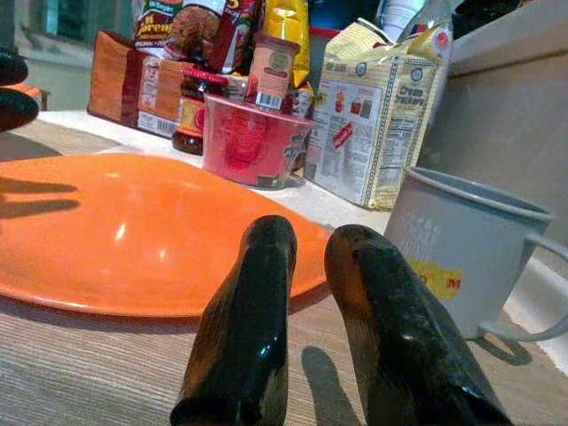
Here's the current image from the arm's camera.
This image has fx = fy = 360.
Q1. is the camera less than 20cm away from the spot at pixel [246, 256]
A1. Yes

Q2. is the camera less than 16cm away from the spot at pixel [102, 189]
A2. No

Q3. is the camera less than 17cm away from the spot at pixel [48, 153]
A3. No

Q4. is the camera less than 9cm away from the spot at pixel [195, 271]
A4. No

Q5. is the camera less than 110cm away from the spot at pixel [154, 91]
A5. Yes

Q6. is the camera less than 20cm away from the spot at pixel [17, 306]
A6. Yes

